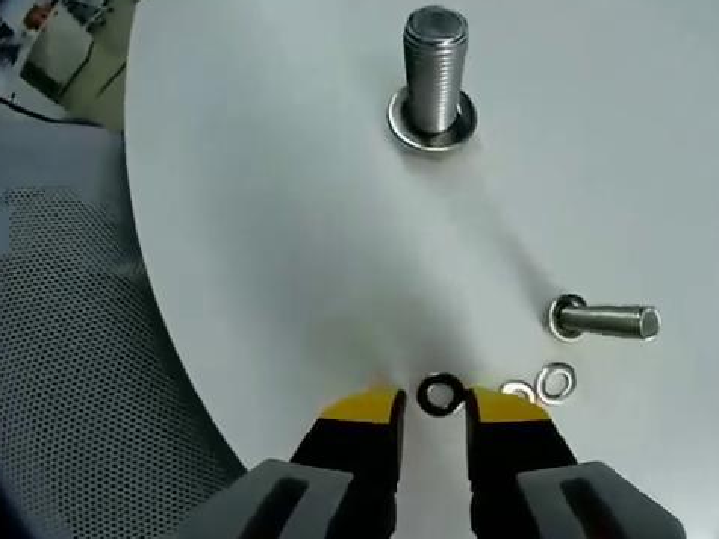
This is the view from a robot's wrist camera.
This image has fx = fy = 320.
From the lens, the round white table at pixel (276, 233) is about 14.2 cm away.
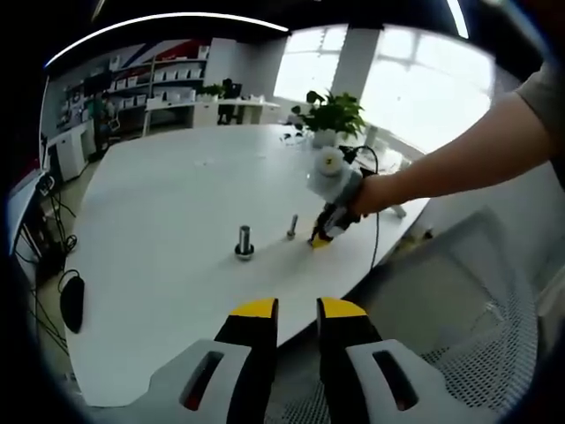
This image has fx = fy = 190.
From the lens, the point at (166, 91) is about 321.4 cm away.
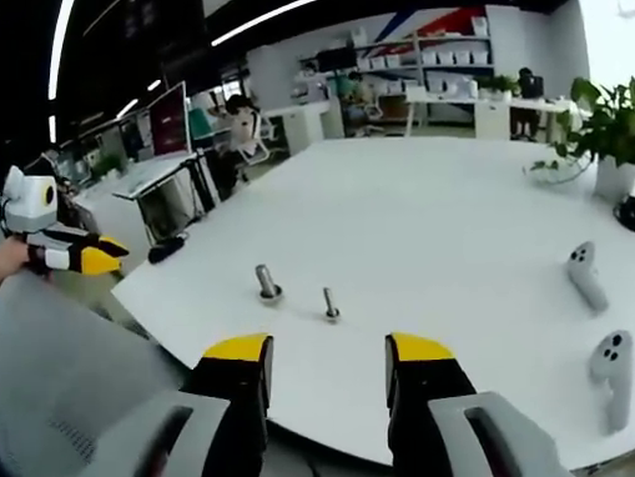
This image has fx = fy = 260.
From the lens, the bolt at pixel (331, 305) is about 34.4 cm away.
